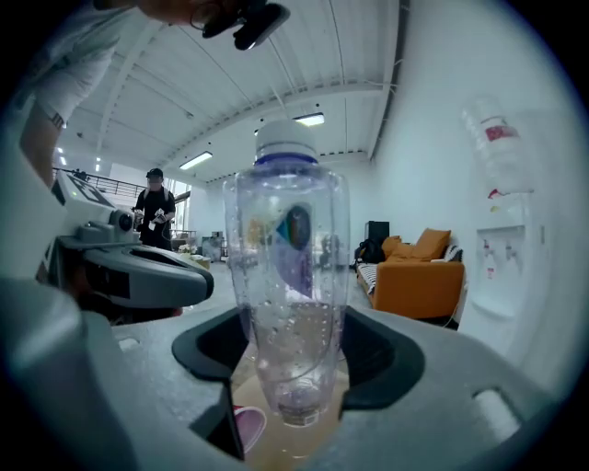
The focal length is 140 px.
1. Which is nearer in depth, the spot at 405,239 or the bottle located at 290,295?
The bottle located at 290,295.
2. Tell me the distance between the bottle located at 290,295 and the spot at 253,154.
Around 4.04m.
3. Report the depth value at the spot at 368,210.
Around 3.20m.
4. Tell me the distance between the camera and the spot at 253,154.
Around 3.29m.
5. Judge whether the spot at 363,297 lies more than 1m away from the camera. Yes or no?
Yes.
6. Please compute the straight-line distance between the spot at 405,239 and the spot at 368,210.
Around 1.69m.
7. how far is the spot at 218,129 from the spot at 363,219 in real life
Around 3.75m.
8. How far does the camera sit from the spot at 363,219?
Around 3.24m.
